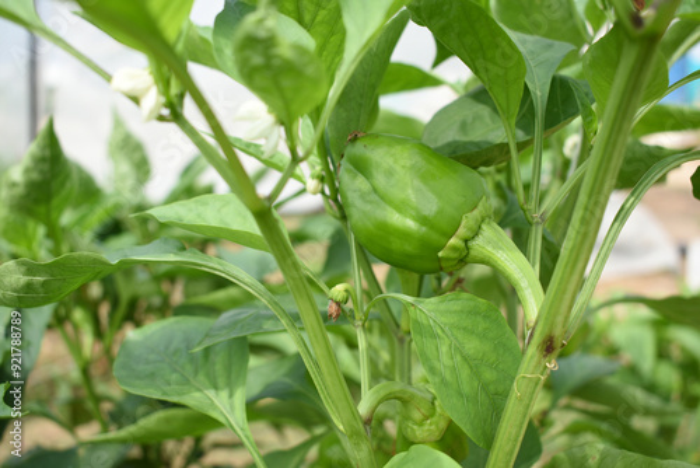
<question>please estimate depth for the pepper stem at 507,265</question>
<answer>It's about 364 mm away.</answer>
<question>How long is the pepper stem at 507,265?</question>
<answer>About 38 mm, I think.</answer>
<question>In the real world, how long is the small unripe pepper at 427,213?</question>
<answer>Roughly 91 mm.</answer>
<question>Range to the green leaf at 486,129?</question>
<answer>The green leaf at 486,129 sits about 423 mm away.</answer>
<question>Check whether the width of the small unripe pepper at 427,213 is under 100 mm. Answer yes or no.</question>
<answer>yes</answer>
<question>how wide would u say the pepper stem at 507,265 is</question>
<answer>Maybe 11 mm.</answer>
